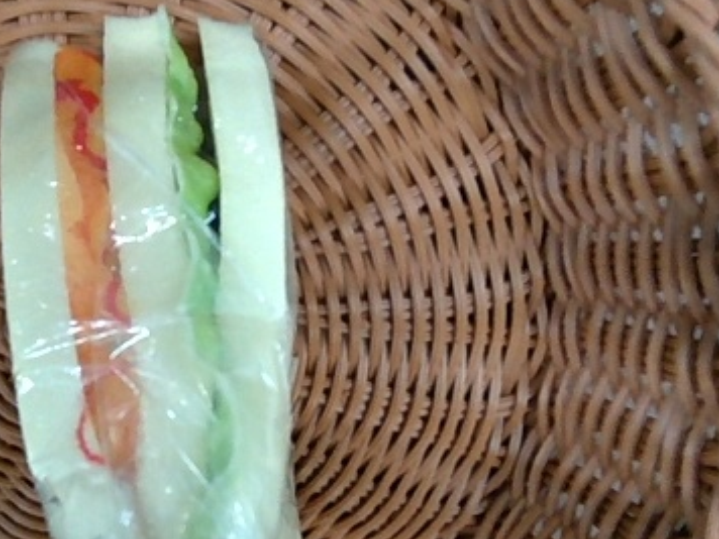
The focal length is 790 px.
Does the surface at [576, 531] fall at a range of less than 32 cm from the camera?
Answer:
yes
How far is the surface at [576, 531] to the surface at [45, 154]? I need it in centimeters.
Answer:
14.1
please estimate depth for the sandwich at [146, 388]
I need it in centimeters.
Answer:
11.9
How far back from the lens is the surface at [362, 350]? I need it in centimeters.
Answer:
19.4
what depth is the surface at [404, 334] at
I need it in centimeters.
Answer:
19.3
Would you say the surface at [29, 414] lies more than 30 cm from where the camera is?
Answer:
no
